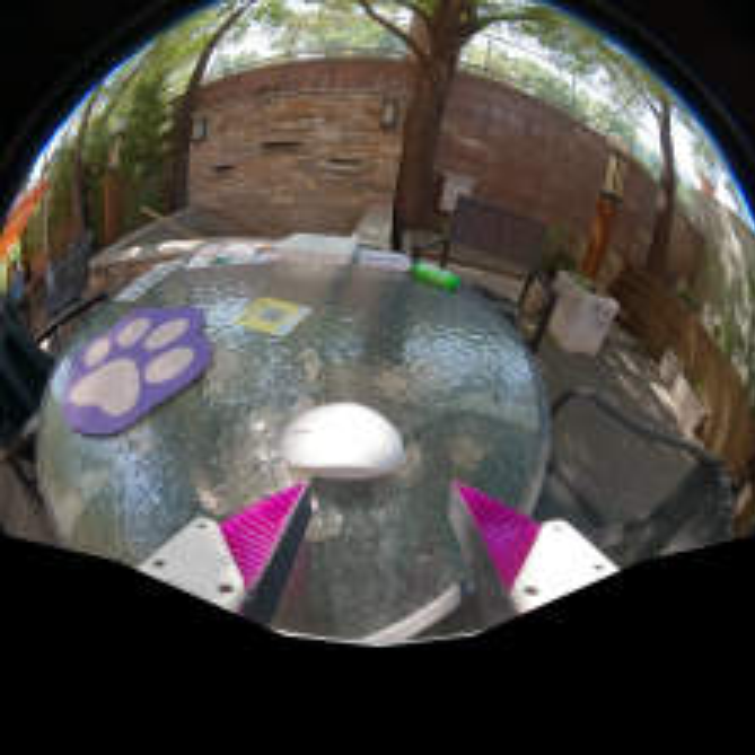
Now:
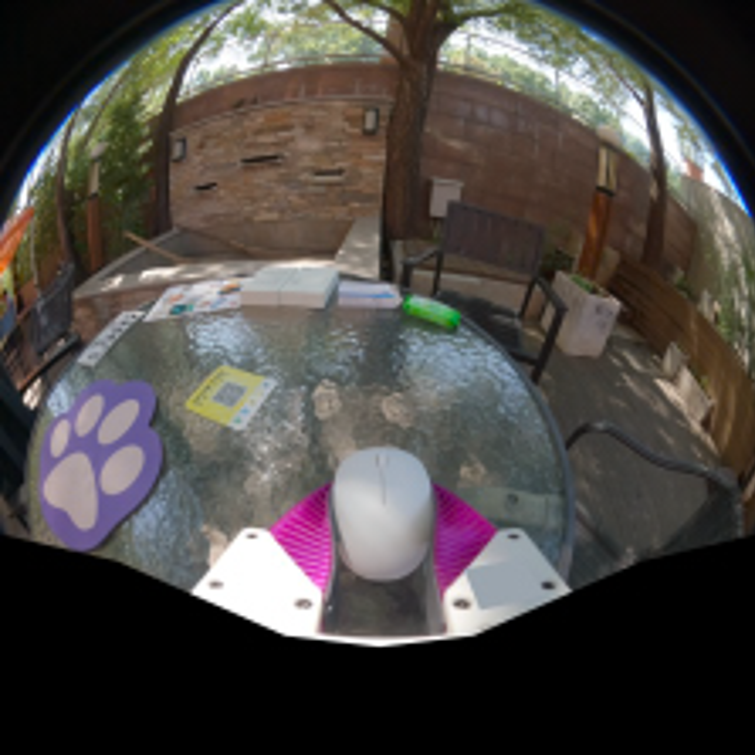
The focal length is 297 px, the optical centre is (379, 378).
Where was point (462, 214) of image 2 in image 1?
[469, 208]
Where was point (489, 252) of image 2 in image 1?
[492, 243]
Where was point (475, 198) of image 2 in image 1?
[485, 195]
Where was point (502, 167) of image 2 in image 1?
[514, 168]
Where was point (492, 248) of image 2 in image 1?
[496, 240]
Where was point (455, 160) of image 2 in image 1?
[468, 158]
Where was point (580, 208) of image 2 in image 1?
[588, 213]
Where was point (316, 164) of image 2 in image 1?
[333, 152]
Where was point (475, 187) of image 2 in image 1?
[486, 185]
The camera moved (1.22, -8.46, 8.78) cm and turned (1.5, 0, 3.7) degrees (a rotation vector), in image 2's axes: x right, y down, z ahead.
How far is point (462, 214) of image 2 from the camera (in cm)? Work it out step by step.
Match in image 1: (469, 208)
Lens distortion: too large to triangulate
Estimated depth ~ 116.4 cm
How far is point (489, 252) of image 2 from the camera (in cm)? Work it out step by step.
Match in image 1: (492, 243)
Lens distortion: too large to triangulate
Estimated depth ~ 119.7 cm
